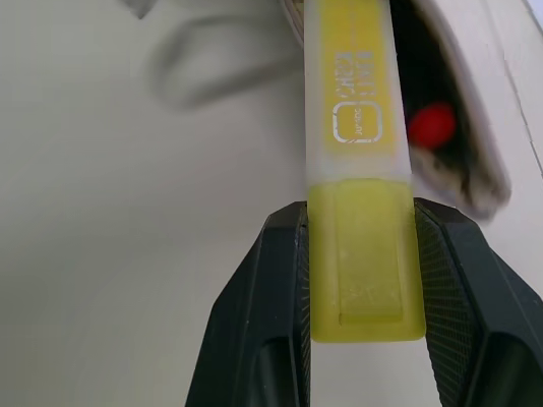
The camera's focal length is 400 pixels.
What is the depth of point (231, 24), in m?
0.17
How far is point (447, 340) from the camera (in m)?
0.07
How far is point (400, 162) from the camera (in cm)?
9.5
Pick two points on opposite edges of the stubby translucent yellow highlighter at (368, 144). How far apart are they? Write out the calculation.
Real span ≈ 2.4 cm
Edges: (307, 146), (405, 143)
Apparent span = √((405 - 307)² + (146 - 143)²) = 98 px
